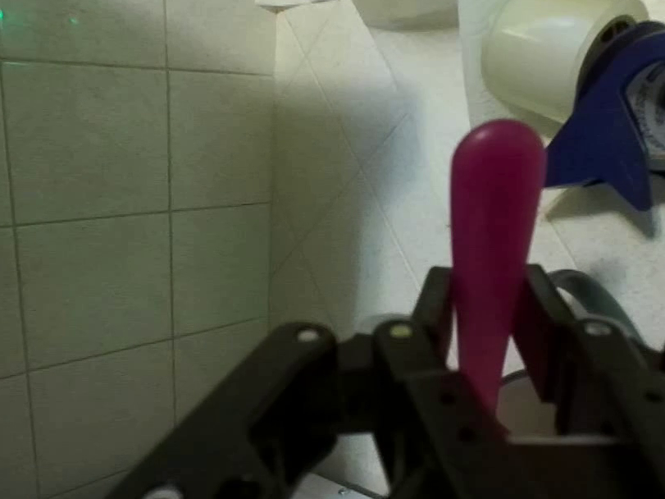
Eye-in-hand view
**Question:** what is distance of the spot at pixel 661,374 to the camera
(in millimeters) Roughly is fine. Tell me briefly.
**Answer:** 101 millimetres, roughly.

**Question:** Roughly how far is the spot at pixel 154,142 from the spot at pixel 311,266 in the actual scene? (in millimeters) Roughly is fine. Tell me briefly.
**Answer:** Straight line: 156 millimetres.

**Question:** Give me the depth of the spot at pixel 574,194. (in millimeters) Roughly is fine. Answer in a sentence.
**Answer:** The camera is 303 millimetres from the spot at pixel 574,194.

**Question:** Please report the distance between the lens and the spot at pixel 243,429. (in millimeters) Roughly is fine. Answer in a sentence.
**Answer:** That's 97 millimetres.

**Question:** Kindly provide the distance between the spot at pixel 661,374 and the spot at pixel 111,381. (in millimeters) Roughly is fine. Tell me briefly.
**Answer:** About 460 millimetres, straight-line.

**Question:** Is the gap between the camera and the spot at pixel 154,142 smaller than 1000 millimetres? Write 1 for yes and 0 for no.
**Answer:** 1

